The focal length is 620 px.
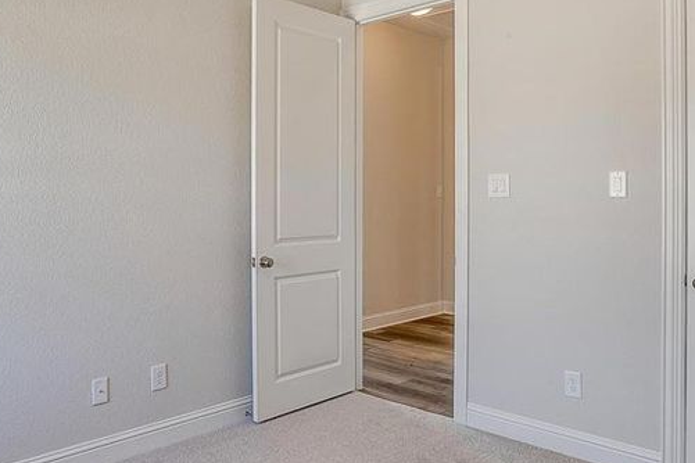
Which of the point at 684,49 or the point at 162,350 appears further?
the point at 162,350

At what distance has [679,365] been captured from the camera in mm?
2453

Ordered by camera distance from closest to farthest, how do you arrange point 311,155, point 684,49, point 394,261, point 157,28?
1. point 684,49
2. point 157,28
3. point 311,155
4. point 394,261

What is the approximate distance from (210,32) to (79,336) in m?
1.56

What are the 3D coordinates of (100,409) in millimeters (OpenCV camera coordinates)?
(-1084, 779, 2786)

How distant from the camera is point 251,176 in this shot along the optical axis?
127 inches

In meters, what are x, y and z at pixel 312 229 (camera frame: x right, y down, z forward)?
(-0.19, -0.02, 3.45)

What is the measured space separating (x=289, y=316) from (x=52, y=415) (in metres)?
1.21

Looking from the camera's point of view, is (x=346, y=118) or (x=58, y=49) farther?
(x=346, y=118)

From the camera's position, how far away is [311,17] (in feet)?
11.1

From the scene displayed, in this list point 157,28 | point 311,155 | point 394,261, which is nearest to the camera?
point 157,28

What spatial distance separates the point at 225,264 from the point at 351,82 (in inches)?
51.4

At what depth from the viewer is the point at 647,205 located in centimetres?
252

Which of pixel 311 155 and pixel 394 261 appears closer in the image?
pixel 311 155

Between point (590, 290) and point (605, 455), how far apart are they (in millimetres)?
710

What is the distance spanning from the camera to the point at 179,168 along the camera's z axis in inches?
118

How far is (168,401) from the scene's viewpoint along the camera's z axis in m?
3.02

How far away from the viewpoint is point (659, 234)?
98.1 inches

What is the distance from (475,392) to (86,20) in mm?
2517

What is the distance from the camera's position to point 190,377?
10.2ft

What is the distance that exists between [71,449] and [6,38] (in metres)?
1.71

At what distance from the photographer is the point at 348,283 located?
3.70 meters

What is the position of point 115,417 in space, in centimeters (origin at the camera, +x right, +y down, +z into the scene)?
(-104, 83, 284)
